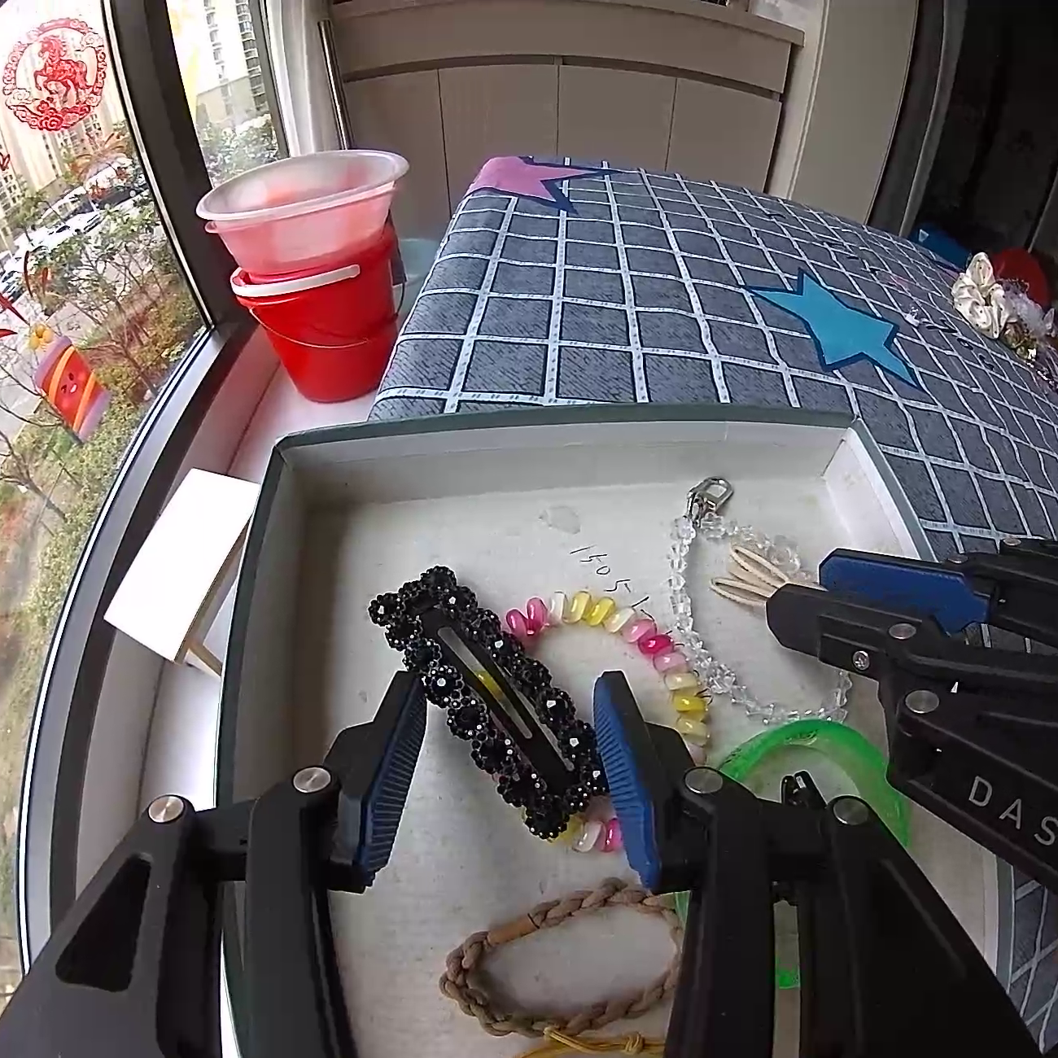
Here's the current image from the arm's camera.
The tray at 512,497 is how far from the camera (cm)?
16.8 centimetres, roughly.
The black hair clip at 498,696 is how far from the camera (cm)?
11.5 centimetres, roughly.
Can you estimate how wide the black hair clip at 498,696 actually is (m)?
Just about 0.027 metres.
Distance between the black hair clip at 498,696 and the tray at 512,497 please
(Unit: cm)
7.5 centimetres
